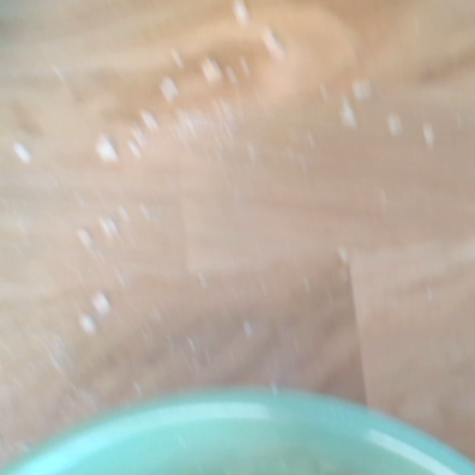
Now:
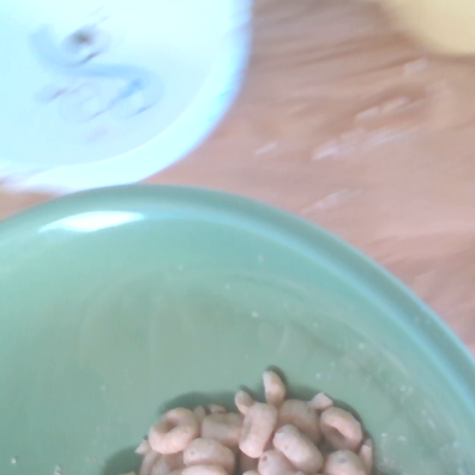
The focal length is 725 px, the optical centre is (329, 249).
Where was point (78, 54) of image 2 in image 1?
out of view
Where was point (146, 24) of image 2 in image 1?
out of view
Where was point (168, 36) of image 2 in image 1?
out of view
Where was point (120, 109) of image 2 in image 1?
out of view
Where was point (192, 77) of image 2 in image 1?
out of view
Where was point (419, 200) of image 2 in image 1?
[252, 212]
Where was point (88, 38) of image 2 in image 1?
out of view
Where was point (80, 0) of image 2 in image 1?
out of view
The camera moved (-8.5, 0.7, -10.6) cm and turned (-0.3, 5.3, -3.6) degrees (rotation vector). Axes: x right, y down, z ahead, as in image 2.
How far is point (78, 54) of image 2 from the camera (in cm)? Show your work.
Same point in image 1: out of view, so can't triangulate
Depth by eye ≈ 32.0 cm
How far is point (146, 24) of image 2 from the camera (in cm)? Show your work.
Same point in image 1: out of view, so can't triangulate
Depth by eye ≈ 32.3 cm
